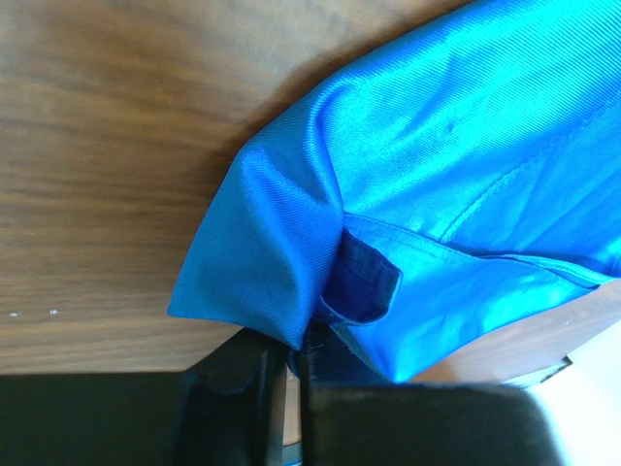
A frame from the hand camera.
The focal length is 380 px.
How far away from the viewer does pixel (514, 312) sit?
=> 0.265 m
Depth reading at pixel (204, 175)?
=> 0.103 m
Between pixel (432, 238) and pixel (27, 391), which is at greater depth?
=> pixel (432, 238)
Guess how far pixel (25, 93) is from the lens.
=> 0.074 m
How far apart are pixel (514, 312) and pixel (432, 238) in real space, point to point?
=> 0.141 m
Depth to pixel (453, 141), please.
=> 0.128 m
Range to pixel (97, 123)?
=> 0.083 m
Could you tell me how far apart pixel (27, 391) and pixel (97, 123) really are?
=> 0.068 m
